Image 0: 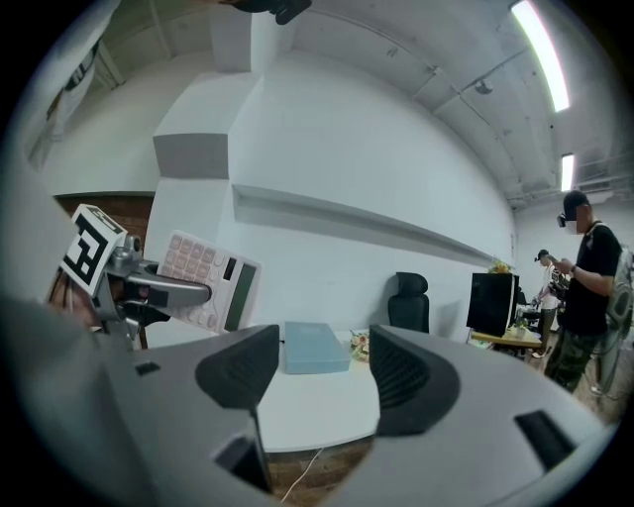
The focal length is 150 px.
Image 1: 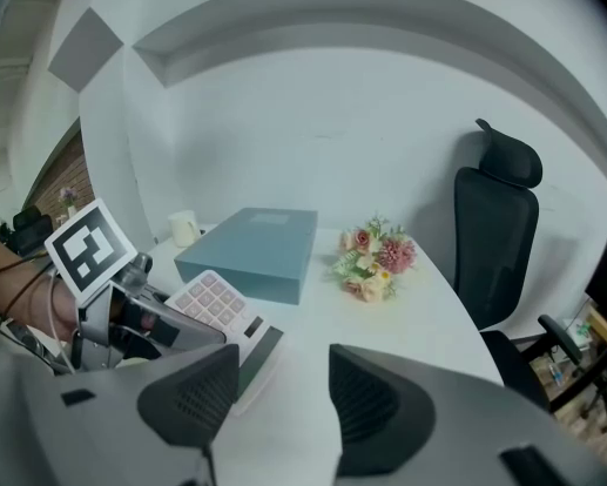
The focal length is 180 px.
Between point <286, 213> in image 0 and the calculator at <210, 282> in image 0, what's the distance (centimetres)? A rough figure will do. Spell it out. Seventy-three centimetres
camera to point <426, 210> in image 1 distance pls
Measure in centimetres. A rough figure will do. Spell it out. Fifty-six centimetres
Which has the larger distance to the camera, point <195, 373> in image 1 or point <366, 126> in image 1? Point <366, 126> in image 1
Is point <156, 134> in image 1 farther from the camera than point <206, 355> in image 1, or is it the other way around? Point <156, 134> in image 1
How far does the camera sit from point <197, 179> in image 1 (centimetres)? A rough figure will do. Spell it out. Sixty centimetres
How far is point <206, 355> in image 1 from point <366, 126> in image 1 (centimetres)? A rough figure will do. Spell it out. Sixty-three centimetres
